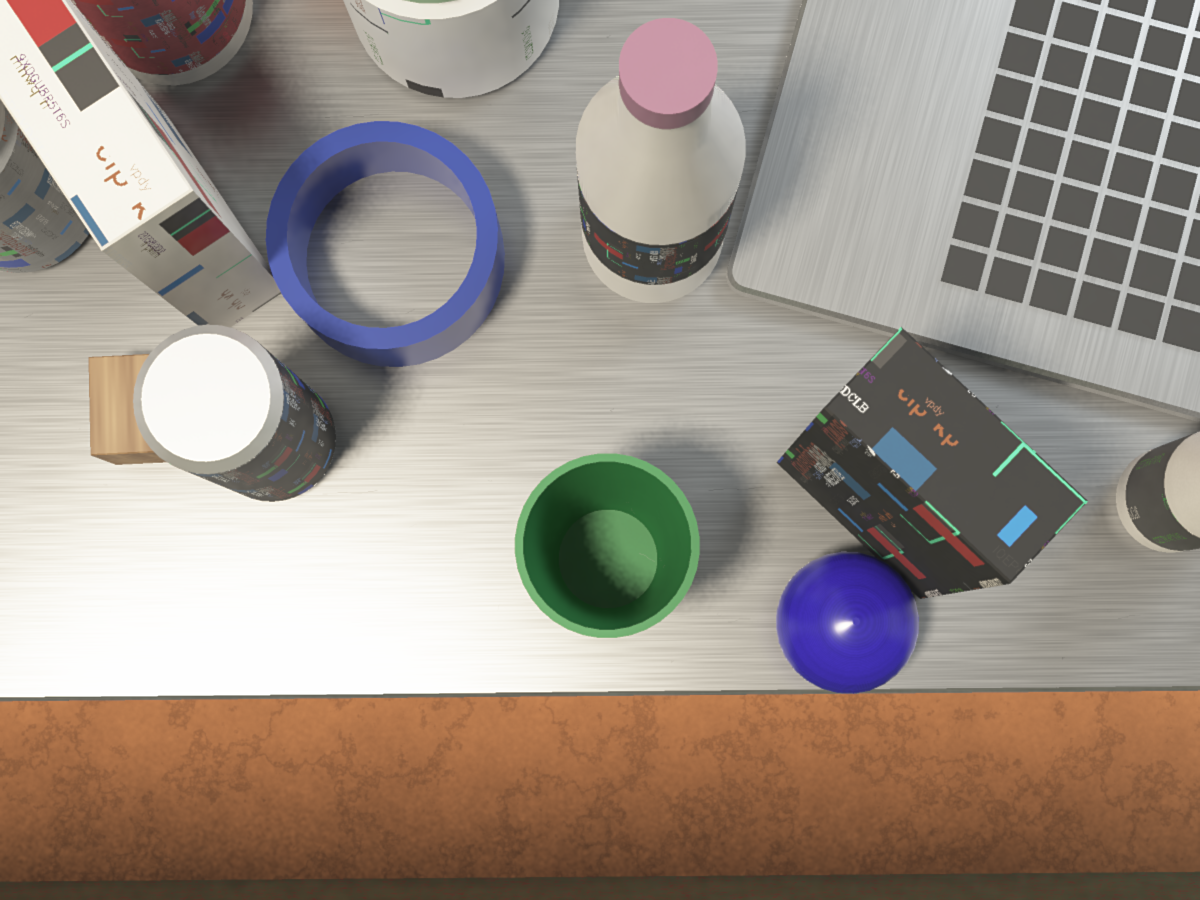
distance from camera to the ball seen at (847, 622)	72.5 centimetres
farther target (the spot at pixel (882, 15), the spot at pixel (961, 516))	The spot at pixel (882, 15)
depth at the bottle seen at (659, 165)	62.3 centimetres
